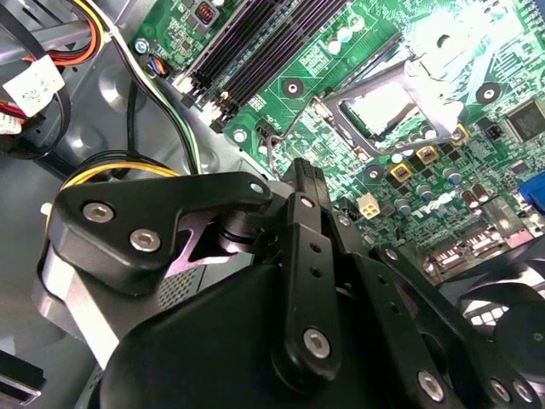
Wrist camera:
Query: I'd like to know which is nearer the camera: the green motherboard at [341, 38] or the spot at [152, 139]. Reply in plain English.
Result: Pretty sure it's the green motherboard at [341, 38].
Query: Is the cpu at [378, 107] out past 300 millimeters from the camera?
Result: No
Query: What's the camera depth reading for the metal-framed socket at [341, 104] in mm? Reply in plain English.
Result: Roughly 189 millimeters from the viewpoint.
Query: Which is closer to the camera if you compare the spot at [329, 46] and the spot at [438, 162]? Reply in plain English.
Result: The nearer one is the spot at [329, 46].
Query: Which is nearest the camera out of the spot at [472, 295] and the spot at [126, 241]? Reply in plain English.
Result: The closer one is the spot at [126, 241].
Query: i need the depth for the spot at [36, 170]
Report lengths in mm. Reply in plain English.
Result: About 227 millimeters from the camera.
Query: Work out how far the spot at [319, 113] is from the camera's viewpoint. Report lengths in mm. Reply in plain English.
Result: About 196 millimeters.
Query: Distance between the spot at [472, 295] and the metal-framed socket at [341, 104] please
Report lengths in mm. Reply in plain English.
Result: Close to 128 millimeters.
